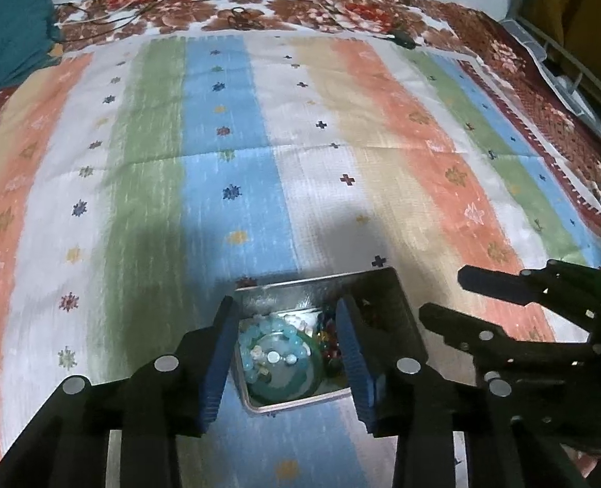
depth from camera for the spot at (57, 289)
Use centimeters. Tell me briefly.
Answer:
That's 25.4 centimetres.
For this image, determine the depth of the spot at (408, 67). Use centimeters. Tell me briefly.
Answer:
Looks like 62.2 centimetres.
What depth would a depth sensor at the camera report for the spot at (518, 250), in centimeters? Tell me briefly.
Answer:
I'd say 38.6 centimetres.
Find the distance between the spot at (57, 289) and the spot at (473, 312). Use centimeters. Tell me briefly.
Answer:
roughly 45.5 centimetres
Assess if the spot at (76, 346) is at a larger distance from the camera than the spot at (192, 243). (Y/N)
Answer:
N
